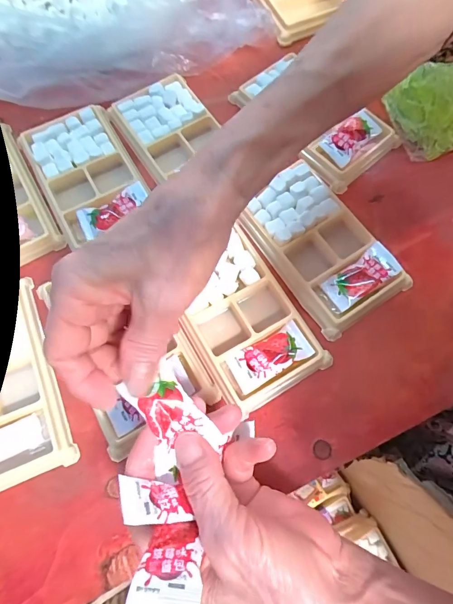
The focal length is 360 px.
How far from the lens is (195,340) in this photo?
0.25 meters

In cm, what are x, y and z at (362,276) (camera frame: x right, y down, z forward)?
(9.8, -1.8, 25.8)

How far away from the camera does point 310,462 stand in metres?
0.23

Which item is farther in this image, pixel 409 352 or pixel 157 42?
pixel 157 42

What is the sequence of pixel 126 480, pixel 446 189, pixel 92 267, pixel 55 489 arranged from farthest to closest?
pixel 446 189, pixel 55 489, pixel 126 480, pixel 92 267

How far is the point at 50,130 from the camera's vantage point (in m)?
0.30

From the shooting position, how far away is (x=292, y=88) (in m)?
0.16

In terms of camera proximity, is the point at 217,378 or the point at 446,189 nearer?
the point at 217,378

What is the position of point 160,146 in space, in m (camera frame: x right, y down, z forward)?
(-0.056, -0.132, 0.303)

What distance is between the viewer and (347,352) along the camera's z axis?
0.26 m

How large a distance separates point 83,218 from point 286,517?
0.25 meters

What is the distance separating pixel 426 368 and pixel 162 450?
0.620 feet

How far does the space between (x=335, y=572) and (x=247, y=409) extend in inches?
3.98

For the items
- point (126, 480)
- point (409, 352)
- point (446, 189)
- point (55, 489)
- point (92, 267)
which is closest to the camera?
point (92, 267)

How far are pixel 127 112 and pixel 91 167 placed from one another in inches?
2.35

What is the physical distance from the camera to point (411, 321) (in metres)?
0.26

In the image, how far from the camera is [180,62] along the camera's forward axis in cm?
32.8

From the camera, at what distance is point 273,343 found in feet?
0.81

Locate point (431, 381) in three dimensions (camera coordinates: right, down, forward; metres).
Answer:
(0.143, 0.055, 0.249)

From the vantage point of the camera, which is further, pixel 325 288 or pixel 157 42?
pixel 157 42

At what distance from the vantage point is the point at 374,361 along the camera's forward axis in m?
0.25

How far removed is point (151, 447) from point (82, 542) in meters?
0.10

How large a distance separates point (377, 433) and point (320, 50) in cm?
22.5
